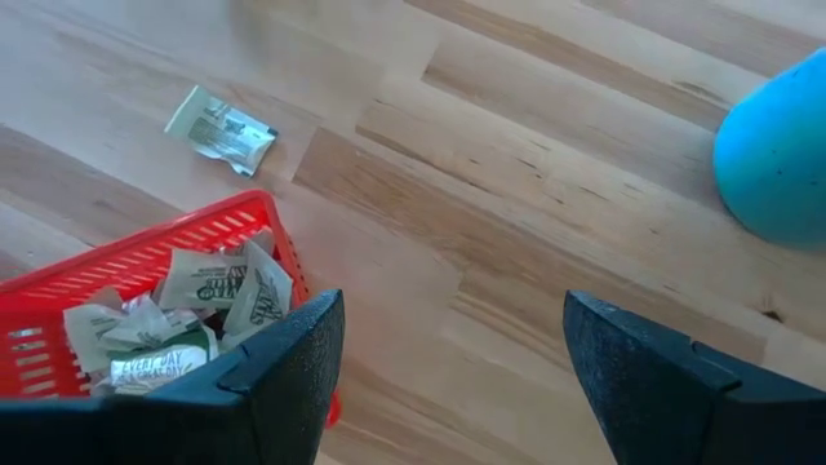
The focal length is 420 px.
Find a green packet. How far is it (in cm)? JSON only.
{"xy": [145, 368], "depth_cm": 19.9}
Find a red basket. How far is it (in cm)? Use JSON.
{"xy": [127, 265], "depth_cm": 21.5}
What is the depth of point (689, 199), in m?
0.24
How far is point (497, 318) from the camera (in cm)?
24.3
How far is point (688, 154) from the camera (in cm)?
24.7
